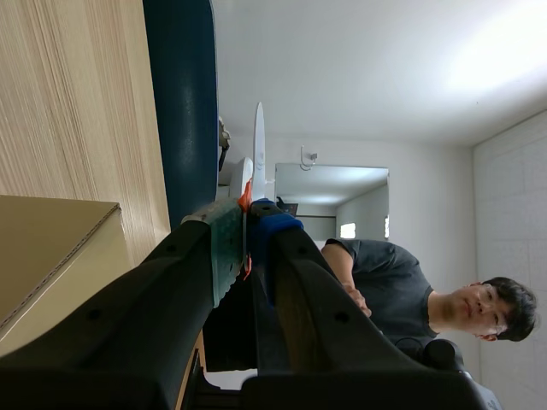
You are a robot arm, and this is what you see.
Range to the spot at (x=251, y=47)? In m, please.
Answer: 1.468 m
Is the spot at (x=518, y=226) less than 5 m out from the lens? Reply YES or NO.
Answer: YES
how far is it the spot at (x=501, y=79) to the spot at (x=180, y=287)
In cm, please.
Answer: 197.3 cm
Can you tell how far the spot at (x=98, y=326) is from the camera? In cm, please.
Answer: 6.1 cm
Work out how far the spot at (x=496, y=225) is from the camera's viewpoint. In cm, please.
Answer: 221.7 cm
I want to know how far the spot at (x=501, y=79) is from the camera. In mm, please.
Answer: 1597 mm
